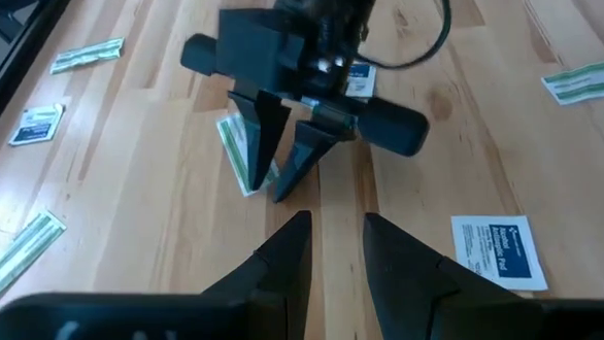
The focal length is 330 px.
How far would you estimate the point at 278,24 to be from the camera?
179mm

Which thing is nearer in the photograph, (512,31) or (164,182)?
(164,182)

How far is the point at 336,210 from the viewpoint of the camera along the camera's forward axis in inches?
10.19

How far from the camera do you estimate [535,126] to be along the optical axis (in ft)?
0.88

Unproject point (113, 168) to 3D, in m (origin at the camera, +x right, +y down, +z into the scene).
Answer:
(-0.180, -0.001, 0.323)

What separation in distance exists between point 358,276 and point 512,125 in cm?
18.2

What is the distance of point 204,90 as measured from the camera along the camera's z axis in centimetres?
36.0

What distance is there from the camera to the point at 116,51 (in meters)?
0.42

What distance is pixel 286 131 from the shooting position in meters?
0.31

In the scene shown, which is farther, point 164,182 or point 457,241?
point 164,182

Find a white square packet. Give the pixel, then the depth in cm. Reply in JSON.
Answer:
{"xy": [357, 78], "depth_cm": 32.7}

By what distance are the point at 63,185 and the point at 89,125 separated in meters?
0.07

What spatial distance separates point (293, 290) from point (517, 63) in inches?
13.44

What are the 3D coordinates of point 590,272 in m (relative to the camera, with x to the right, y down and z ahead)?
(0.183, 0.065, 0.204)

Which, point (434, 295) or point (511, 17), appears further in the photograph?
point (511, 17)

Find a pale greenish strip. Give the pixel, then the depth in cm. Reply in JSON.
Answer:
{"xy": [233, 148], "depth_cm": 30.9}

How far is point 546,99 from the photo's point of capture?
0.28m

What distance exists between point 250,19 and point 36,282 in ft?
0.89

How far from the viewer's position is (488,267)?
0.22 m
